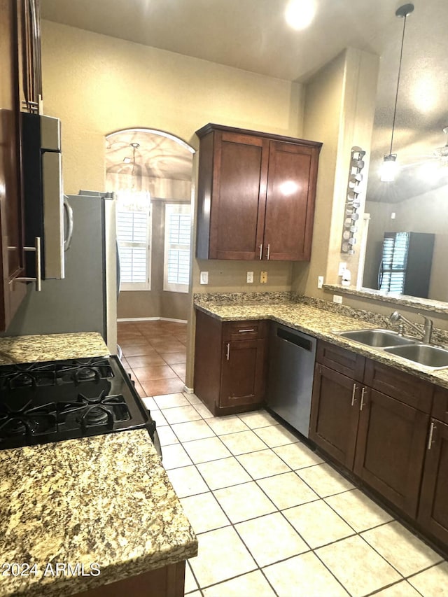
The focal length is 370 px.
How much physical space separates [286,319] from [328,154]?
157 cm

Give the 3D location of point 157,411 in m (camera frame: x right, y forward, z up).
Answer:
(-0.59, 3.27, -1.00)

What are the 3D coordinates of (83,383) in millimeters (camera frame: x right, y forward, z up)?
(-584, 1528, -355)

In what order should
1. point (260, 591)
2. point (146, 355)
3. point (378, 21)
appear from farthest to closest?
point (146, 355), point (378, 21), point (260, 591)

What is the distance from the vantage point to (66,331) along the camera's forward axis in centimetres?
228

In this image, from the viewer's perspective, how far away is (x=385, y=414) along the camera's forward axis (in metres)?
2.12

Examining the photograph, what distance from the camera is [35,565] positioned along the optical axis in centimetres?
67

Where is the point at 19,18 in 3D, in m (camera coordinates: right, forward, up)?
(-0.50, 0.90, 0.69)

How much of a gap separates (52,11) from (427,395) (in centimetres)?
344

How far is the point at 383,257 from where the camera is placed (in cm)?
682

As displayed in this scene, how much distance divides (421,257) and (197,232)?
15.4 ft

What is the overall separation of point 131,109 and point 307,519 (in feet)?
10.5

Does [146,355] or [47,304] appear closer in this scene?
[47,304]

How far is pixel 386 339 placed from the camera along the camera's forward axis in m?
2.67

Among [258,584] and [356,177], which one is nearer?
[258,584]

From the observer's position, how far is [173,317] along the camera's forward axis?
6.91 metres

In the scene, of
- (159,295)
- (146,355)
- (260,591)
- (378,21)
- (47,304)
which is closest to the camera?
(260,591)

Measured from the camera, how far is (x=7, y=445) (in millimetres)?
1046

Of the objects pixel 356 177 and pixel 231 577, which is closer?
pixel 231 577

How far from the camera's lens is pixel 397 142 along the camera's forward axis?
15.8 feet

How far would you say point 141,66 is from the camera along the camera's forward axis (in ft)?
9.89

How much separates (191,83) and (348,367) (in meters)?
2.69

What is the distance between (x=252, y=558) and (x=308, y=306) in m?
2.24
